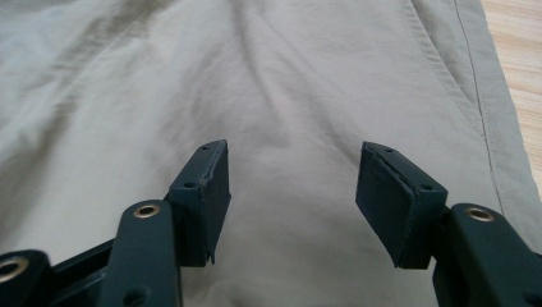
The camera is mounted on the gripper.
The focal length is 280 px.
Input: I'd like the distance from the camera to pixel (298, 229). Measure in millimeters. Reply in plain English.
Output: Looking through the camera, pixel (298, 229) is about 121 mm away.
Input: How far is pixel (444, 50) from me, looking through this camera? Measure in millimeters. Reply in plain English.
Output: The camera is separated from pixel (444, 50) by 174 mm.
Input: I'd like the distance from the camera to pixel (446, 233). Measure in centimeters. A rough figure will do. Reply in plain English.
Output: Relative to the camera, pixel (446, 233) sits at a depth of 7 cm.
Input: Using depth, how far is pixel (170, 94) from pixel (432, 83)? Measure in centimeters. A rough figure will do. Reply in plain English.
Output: Measured in 3D, the distance from pixel (170, 94) to pixel (432, 83) is 15 cm.
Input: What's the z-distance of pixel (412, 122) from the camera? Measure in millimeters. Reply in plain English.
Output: Pixel (412, 122) lies at roughly 147 mm from the camera.
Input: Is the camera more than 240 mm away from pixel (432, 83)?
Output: No.
